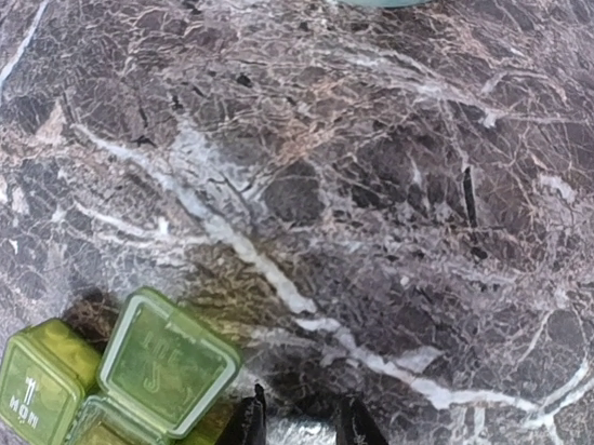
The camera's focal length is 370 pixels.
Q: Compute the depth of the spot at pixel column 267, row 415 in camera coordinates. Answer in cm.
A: 10.4 cm
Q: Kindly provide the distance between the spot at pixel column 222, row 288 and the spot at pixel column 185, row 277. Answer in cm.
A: 1.1 cm
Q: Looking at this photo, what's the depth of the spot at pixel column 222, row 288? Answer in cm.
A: 10.2 cm
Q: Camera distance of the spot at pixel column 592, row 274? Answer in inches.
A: 3.7 in
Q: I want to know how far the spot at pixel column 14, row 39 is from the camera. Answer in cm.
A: 10.2 cm
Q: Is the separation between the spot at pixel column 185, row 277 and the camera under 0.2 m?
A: Yes
